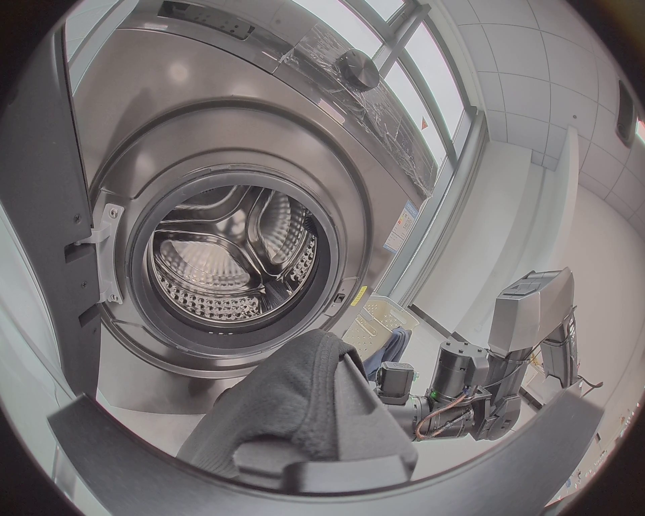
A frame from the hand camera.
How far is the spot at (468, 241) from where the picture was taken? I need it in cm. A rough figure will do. Around 176 cm.
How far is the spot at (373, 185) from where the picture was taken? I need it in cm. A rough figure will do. Around 26 cm.
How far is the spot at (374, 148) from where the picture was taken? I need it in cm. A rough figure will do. Around 23 cm.
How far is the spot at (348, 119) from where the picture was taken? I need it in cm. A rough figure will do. Around 19 cm.
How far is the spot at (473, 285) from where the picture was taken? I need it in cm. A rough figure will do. Around 167 cm.
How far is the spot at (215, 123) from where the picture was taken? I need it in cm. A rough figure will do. Around 13 cm.
